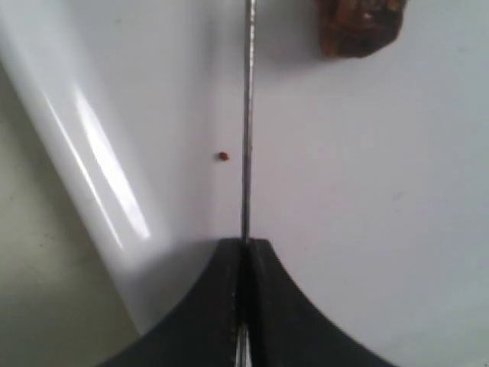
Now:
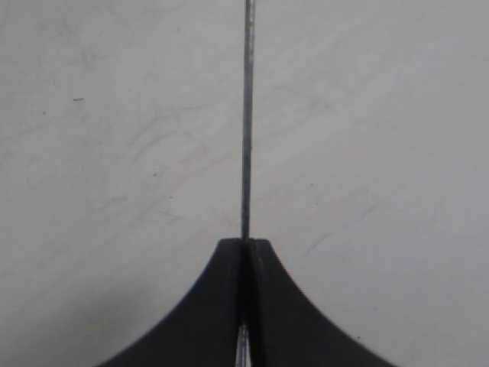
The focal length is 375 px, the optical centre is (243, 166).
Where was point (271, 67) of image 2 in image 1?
out of view
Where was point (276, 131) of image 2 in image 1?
out of view
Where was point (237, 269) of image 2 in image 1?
on the gripper
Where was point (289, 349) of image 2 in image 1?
on the gripper
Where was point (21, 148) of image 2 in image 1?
out of view
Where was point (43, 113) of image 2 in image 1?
out of view
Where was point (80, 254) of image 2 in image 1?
out of view
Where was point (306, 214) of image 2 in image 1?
out of view
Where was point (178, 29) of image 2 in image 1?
out of view
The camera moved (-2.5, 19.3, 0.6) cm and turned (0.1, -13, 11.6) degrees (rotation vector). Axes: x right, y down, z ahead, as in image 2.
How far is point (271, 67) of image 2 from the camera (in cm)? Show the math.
In image 1: out of view, so can't triangulate
Depth ≈ 14.8 cm
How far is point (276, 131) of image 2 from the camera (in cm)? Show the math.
In image 1: out of view, so can't triangulate
Depth ≈ 15.3 cm
